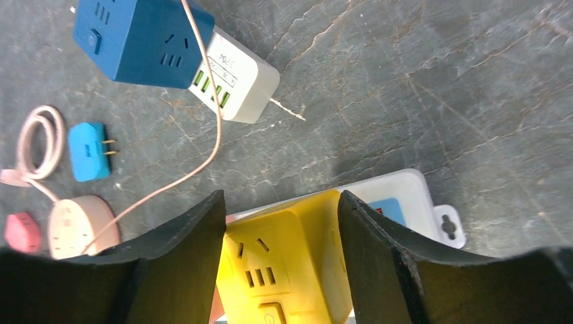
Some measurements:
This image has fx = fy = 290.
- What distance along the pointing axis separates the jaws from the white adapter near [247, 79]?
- Estimated 92 millimetres.
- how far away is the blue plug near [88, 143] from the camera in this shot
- It's 324 millimetres away.
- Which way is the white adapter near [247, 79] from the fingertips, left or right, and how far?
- It's 24 millimetres to the left.
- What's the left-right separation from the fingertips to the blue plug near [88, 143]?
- I'd say 218 millimetres to the left.
